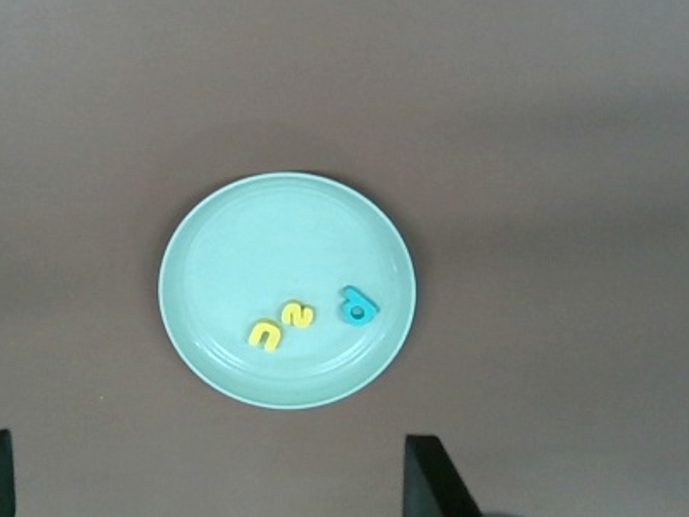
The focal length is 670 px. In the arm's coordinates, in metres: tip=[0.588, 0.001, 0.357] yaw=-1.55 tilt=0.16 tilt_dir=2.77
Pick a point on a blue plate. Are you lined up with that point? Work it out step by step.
Blue plate: at (275, 239)
Where the gripper would land: (267, 164)
Offset right in the image ≈ 0.006 m
Offset up in the image ≈ -0.059 m
Image right, in the arm's axes = (cos(yaw), sin(yaw)) = (cos(-1.55), sin(-1.55)) = (0.021, -1.000)
Image up, in the arm's axes = (-sin(yaw), cos(yaw)) = (1.000, 0.021)
Move = offset right × image right + offset up × image up = 0.006 × (0.021, -1.000) + (-0.059) × (1.000, 0.021) = (-0.059, -0.007) m
New position = tip + move = (0.588, 0.001) + (-0.059, -0.007) = (0.529, -0.006) m
Distance to move = √((-0.059)² + (-0.007)²) = 0.059 m
Lined up (within 0.02 m)? 0.059 ≥ 0.02, so no
